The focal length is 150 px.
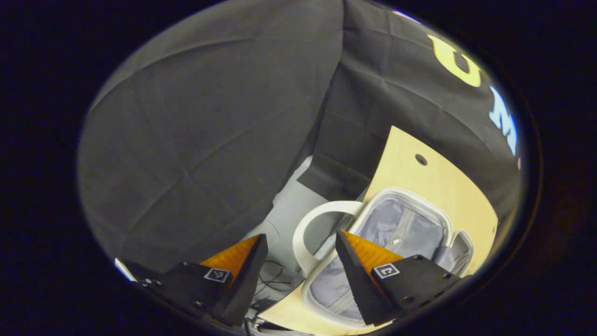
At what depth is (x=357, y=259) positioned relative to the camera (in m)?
0.082

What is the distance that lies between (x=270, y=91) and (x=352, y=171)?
1025mm

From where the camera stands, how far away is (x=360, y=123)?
93.3cm

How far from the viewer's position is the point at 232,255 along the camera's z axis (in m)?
0.087

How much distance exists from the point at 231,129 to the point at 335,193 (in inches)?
46.25

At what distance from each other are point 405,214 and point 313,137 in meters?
1.070

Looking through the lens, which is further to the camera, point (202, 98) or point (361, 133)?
point (361, 133)

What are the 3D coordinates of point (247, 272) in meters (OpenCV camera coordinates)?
(-0.031, 0.072, 0.069)

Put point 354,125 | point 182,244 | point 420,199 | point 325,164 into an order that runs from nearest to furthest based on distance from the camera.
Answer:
point 420,199 → point 182,244 → point 354,125 → point 325,164

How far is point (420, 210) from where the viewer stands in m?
0.240

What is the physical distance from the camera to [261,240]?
121 millimetres

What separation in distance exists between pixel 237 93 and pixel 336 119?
820 millimetres

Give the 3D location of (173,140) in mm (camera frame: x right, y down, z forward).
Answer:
(-343, -93, 297)

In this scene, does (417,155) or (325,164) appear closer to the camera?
(417,155)

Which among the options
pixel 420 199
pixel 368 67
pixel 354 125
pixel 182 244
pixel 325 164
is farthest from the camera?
pixel 325 164

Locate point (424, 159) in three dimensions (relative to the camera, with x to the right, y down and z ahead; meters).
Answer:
(0.519, -0.050, 0.447)

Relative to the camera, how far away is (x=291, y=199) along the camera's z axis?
51.31 inches

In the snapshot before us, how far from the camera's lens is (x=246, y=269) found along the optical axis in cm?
7.1

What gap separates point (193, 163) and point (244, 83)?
340mm

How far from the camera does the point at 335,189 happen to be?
1.426 m

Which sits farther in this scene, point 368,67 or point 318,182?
point 318,182

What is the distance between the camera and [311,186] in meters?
1.435

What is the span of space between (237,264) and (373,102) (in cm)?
102.6
